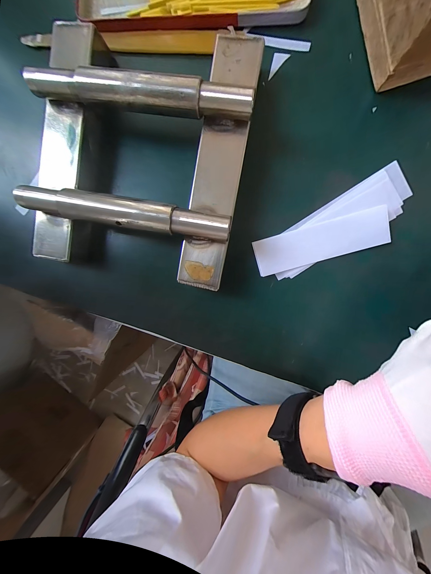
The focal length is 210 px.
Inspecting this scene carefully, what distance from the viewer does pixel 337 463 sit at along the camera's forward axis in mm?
135

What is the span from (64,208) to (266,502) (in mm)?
324

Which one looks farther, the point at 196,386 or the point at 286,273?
the point at 196,386

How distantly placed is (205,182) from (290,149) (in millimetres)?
85

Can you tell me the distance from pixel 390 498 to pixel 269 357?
1.067 feet

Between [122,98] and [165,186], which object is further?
[165,186]

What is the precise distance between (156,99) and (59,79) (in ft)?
0.27

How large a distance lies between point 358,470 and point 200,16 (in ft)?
1.16

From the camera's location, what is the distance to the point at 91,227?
211 millimetres

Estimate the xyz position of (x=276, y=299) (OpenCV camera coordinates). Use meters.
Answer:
(0.059, 0.011, 0.207)

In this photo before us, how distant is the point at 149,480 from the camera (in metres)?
0.21

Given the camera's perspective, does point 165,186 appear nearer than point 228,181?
No

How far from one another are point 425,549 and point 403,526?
1.17 m

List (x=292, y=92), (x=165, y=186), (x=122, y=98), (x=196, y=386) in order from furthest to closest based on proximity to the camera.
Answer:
(x=196, y=386)
(x=165, y=186)
(x=292, y=92)
(x=122, y=98)

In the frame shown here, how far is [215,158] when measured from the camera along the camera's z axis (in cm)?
17.3

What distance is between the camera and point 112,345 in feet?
1.81

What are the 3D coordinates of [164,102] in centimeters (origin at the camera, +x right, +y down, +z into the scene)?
(-3.8, -13.9, 15.9)

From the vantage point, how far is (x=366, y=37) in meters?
0.17

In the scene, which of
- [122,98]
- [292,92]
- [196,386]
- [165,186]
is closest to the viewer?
[122,98]

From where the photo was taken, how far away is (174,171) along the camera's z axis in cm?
25.6

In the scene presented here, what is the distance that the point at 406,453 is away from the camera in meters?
0.11

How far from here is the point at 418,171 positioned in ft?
0.59

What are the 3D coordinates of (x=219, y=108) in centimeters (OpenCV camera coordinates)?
(0.3, -13.1, 15.6)
